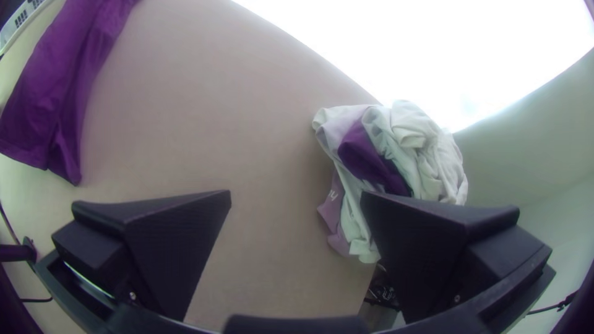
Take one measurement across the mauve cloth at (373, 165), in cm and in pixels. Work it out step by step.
Real size ≈ 5.1 cm
Endpoints: (357, 178), (384, 158)
Apparent size = √((384 − 357)² + (178 − 158)²) = 34 px
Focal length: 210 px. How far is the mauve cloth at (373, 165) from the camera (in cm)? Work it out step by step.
Depth = focal length × real size / apparent size = 210 × 5.1 / 34 = 31.5 cm
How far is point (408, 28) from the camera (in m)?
0.525
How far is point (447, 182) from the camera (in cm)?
25.9
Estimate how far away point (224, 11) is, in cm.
42.9
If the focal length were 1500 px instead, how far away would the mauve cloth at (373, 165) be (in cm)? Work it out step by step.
Depth = focal length × real size / apparent size = 1500 × 5.1 / 34 = 225.0 cm
